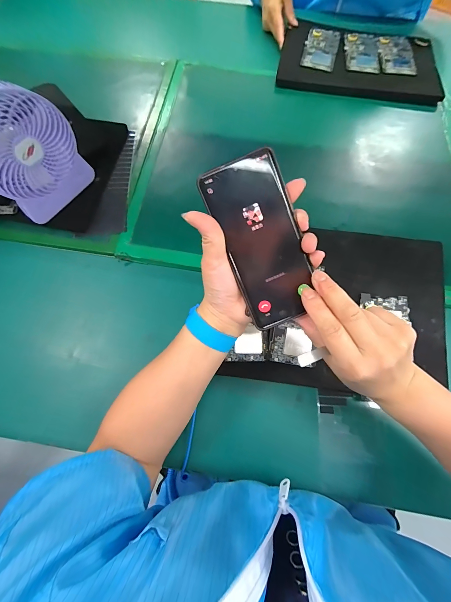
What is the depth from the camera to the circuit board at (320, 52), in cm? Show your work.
Edges: (325, 28), (316, 69)
True span across the view ≈ 9.4 cm
Span in the image = √((325 − 316)² + (69 − 28)²) = 42 px
Focal length ≈ 260 px
Depth = focal length × true span / span in the image = 260 × 9.4 / 42 = 58.2 cm
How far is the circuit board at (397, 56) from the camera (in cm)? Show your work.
Edges: (397, 36), (397, 74)
True span across the view ≈ 8.4 cm
Span in the image = 74 − 36 = 38 px
Depth = focal length × true span / span in the image = 260 × 8.4 / 38 = 57.5 cm
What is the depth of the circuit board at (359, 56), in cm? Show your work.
Edges: (362, 33), (362, 72)
True span across the view ≈ 8.7 cm
Span in the image = 72 − 33 = 39 px
Depth = focal length × true span / span in the image = 260 × 8.7 / 39 = 58.0 cm
